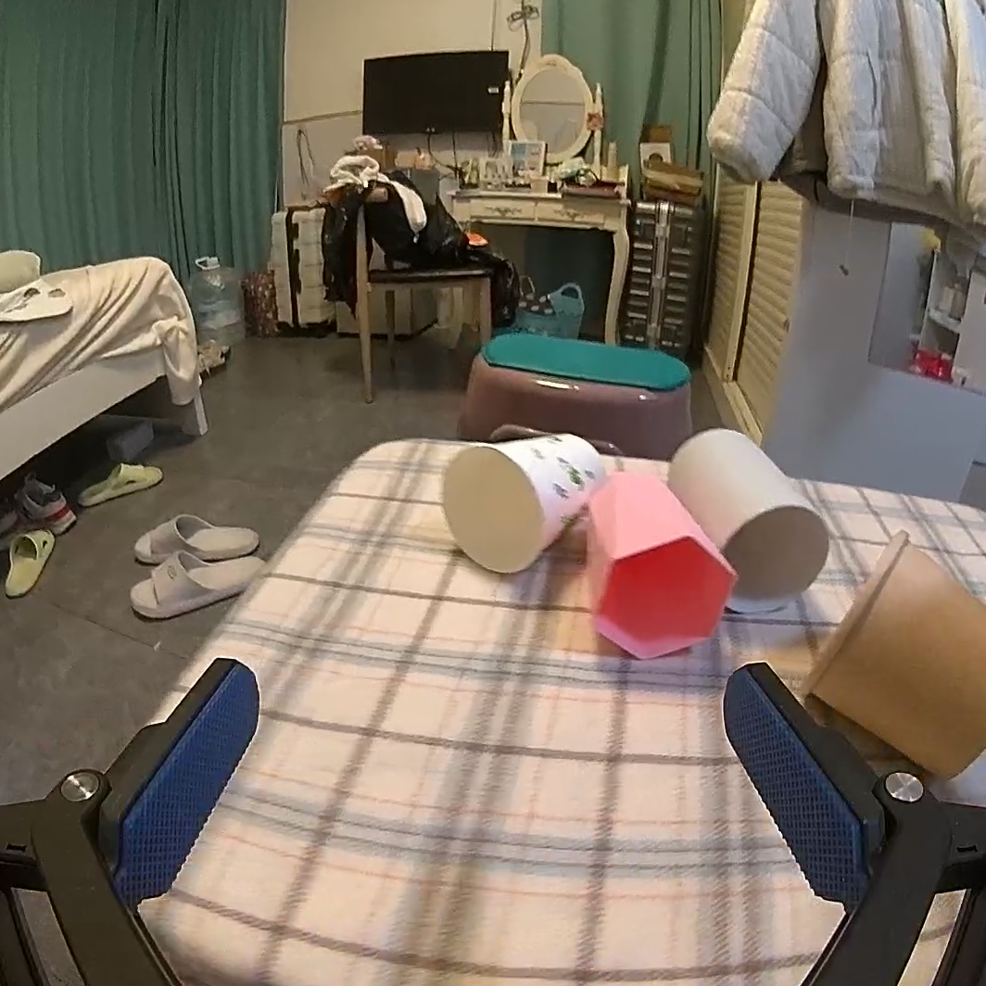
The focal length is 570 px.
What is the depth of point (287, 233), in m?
2.39
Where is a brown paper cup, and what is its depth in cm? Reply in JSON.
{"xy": [916, 672], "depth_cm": 16.9}
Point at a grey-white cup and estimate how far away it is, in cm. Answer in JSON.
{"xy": [750, 520], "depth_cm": 25.7}
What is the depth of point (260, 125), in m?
2.51
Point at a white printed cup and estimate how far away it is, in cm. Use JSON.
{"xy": [512, 506], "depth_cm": 29.5}
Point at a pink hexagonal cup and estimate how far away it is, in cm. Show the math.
Location: (655, 577)
Edges: (592, 608), (698, 526)
Apparent size = √((698 − 592)² + (608 − 526)²) = 134 px
True size ≈ 5.9 cm
Distance from the camera = focal length × true size / apparent size = 570 × 5.9 / 134 = 25.1 cm
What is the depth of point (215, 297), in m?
2.39
